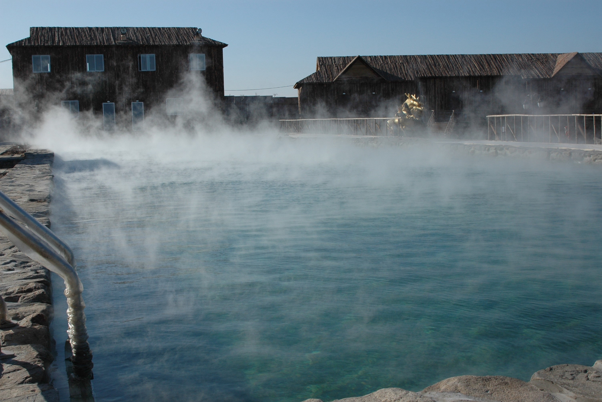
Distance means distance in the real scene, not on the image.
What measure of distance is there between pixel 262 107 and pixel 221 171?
90.6ft

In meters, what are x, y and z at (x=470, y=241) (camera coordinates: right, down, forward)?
(1.80, 0.42, 6.39)

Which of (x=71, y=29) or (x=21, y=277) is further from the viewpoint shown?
(x=71, y=29)

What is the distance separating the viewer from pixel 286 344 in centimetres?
370

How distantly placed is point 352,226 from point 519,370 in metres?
3.99

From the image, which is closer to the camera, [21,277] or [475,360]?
[475,360]

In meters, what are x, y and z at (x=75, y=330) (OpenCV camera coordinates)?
(-1.03, 0.59, 2.75)

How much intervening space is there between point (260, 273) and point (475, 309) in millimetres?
1847

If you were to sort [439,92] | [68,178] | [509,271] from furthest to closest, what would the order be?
[439,92] → [68,178] → [509,271]

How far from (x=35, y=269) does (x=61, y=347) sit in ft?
3.38

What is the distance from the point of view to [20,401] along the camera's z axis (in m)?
2.36

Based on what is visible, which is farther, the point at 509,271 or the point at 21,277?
the point at 509,271

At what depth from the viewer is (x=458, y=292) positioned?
4625 mm

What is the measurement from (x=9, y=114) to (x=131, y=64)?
818 centimetres

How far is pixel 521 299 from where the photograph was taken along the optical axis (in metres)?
4.48

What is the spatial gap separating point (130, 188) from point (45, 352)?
8.69 metres

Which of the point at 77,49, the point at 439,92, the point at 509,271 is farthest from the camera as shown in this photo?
the point at 439,92

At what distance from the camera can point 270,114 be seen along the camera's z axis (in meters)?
42.2

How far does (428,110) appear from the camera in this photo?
37750mm

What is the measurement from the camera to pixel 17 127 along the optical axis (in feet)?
102

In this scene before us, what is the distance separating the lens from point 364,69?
1522 inches

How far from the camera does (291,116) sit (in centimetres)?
4238

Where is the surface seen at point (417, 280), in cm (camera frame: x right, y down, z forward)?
(96, 65, 494)
